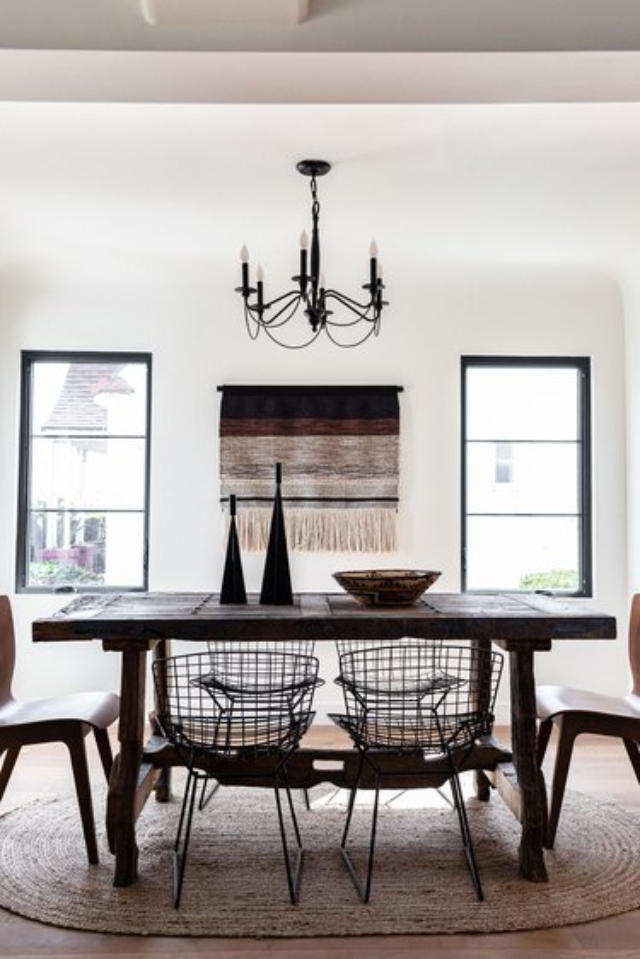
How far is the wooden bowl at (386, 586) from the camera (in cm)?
292.0
